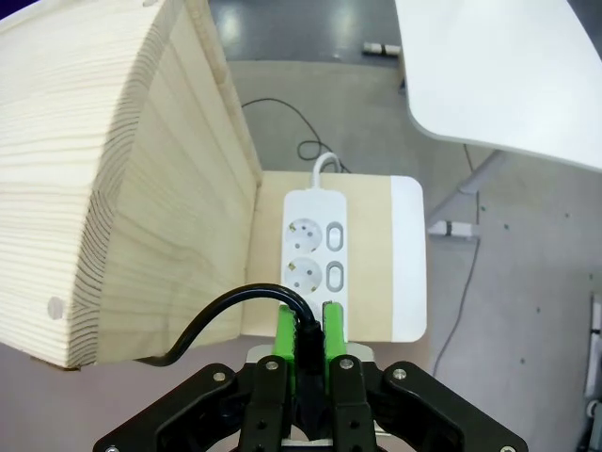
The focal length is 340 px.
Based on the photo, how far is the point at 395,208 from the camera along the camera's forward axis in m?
0.400

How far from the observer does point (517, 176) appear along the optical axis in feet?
4.571

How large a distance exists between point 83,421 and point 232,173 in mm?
444

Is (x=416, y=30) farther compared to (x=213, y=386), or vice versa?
(x=416, y=30)

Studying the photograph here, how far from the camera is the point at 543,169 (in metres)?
1.402

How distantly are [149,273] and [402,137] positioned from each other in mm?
1462

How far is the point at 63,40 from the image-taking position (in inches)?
4.90

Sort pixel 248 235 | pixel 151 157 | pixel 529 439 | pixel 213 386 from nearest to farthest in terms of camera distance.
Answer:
pixel 213 386 → pixel 151 157 → pixel 248 235 → pixel 529 439

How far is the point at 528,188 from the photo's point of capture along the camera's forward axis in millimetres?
1376

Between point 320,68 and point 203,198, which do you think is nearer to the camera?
point 203,198

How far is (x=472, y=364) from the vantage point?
3.903 ft

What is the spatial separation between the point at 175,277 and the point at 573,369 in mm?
1780

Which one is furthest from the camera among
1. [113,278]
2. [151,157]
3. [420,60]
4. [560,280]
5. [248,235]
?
[560,280]

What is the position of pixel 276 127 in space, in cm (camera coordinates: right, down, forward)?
(-11.4, -47.0, 146.6)

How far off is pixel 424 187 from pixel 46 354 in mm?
1441

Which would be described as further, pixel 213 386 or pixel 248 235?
pixel 248 235

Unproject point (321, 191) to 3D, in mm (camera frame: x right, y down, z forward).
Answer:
(21, -45, 366)

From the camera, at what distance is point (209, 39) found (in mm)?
175

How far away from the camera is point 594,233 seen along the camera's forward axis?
1308 mm

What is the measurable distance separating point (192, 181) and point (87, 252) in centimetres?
10.5

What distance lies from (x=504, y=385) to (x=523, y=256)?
0.572 metres

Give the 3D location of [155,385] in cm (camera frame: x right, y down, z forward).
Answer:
(-19.7, 20.6, 39.9)

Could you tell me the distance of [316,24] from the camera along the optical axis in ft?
5.382
